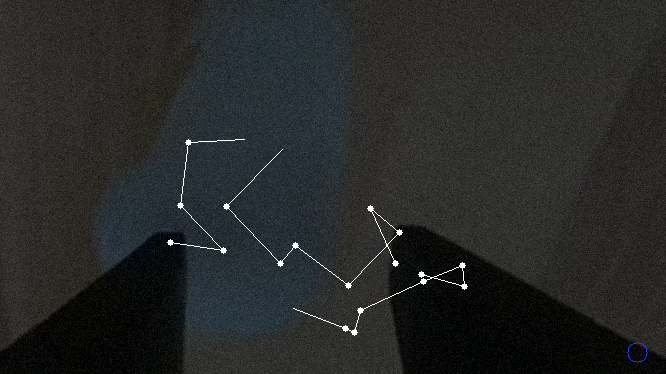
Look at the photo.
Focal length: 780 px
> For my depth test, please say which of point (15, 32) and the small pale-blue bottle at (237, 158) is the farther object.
Point (15, 32)
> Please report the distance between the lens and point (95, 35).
15.4 cm
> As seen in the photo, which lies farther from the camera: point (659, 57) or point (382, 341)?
Point (382, 341)
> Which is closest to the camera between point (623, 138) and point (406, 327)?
Point (406, 327)
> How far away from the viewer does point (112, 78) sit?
16.1 cm
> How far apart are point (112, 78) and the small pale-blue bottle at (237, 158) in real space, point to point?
6.0 cm
